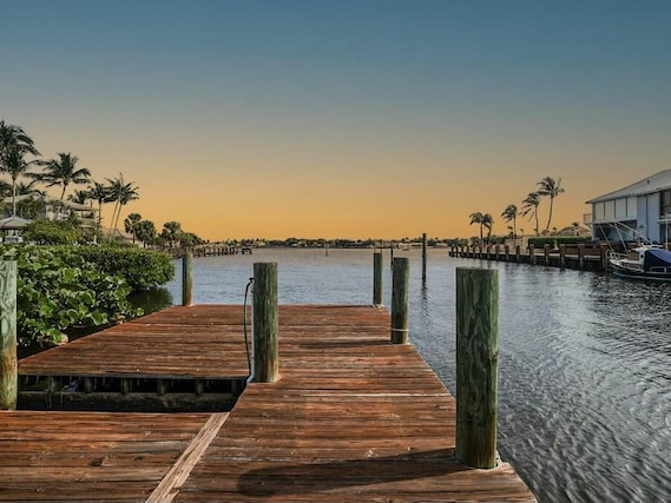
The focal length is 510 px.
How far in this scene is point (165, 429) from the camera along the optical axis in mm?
4399

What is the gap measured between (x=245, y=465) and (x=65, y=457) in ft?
4.71

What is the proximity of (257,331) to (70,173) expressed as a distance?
80.2 meters

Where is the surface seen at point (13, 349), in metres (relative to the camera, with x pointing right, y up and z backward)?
(-3.83, -1.17, -6.04)

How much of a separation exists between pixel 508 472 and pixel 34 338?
10574 millimetres

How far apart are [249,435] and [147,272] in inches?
815

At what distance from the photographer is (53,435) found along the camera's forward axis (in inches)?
169

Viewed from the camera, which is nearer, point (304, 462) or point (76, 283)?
point (304, 462)

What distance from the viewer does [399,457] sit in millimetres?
3776

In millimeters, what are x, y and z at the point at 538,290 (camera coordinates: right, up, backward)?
(11136, -2144, -27685)

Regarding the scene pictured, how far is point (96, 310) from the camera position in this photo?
13.8 meters

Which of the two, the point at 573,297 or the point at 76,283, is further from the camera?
the point at 573,297

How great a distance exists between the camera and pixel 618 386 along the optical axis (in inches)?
365

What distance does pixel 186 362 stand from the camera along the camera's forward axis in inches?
284

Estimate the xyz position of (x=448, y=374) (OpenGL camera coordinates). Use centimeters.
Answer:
(227, -246, -1013)

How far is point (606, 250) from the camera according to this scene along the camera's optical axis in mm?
39221

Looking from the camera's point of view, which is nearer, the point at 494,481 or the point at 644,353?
the point at 494,481

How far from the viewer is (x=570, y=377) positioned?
995 centimetres

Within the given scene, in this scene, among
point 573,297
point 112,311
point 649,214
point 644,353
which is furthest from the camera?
point 649,214

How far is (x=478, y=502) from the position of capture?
3.14 m

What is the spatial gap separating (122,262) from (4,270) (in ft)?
54.5

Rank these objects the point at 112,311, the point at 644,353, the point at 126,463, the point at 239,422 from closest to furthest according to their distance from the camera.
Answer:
the point at 126,463 → the point at 239,422 → the point at 644,353 → the point at 112,311

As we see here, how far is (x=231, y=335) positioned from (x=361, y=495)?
6358 mm
